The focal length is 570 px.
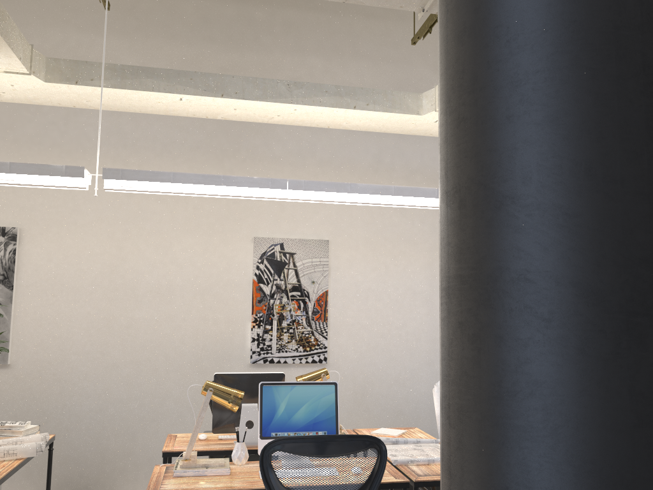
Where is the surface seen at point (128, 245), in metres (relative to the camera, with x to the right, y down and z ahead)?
(-1.81, -0.07, 5.17)

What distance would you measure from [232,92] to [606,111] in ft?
10.7

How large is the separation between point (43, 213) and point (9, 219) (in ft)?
0.94

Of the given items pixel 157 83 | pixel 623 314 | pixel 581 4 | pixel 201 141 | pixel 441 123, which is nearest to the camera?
pixel 623 314

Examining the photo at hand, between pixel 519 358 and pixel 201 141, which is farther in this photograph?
pixel 201 141

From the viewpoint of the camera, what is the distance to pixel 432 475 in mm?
3174

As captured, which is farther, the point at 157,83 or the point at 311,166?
the point at 311,166

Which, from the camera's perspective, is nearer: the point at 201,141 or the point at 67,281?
the point at 67,281

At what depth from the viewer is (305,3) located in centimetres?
574

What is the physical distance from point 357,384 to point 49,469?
107 inches

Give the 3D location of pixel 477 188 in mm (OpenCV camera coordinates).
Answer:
(302, -130, 1129)

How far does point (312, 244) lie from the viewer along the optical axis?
5463 mm

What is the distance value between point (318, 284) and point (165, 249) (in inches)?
57.8

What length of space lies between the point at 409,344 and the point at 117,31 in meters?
4.11

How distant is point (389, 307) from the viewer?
5.60 m

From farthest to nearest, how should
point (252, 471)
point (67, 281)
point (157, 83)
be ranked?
1. point (67, 281)
2. point (157, 83)
3. point (252, 471)

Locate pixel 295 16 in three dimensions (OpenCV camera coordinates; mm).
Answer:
(-312, -2396, 5709)

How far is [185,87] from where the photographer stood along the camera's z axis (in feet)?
12.7

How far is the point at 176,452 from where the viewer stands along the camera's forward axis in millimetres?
3644

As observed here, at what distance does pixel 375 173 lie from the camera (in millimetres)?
5714

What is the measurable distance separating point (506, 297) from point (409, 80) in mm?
5211

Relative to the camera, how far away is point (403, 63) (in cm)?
589

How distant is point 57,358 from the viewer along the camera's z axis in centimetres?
495
